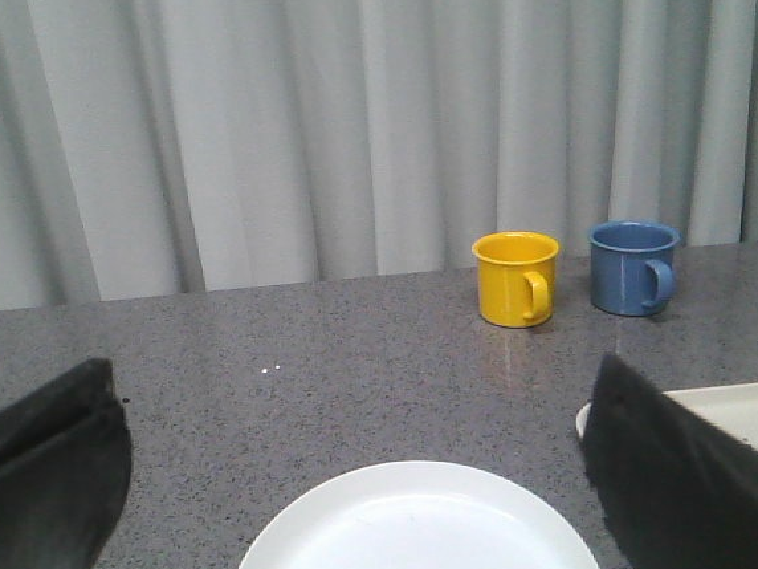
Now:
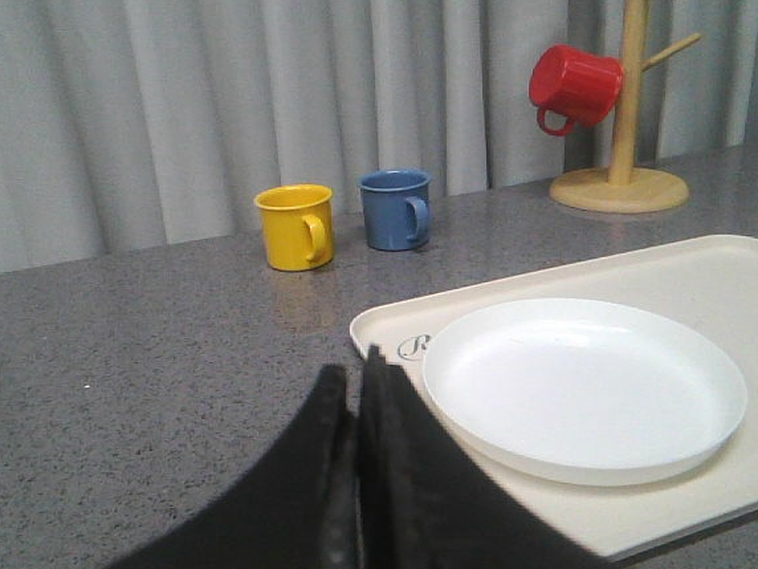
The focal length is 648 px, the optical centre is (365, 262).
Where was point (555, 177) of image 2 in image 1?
out of view
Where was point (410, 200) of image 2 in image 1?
[651, 264]
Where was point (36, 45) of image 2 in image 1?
[277, 80]
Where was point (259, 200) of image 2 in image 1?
[476, 248]
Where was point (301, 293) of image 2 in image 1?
[517, 358]
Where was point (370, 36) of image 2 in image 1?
[616, 66]
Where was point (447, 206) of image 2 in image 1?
[689, 260]
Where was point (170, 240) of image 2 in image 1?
[380, 271]
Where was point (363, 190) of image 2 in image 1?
[594, 245]
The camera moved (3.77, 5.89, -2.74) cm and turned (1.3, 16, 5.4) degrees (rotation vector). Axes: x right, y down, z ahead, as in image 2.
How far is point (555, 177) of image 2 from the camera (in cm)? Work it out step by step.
In image 1: out of view, so can't triangulate
Estimated depth: about 85.7 cm
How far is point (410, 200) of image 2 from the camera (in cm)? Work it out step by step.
In image 1: (651, 264)
Lens distortion: small
With the camera's turn undone = (651, 264) rotated by (-1.3, -16, -5.4) degrees = (454, 261)
Parallax in y = 261 - 200 = 61 px
Pixels from centre = 261 - 262 = -1 px
Depth = (focal length * move down - pixels from centre * move ahead) / parallax = (648 * 5.89 - (-1) * (-2.74)) / 61 = (3816.72 - 2.74) / 61 = 3813.98 / 61 = 62.5 cm
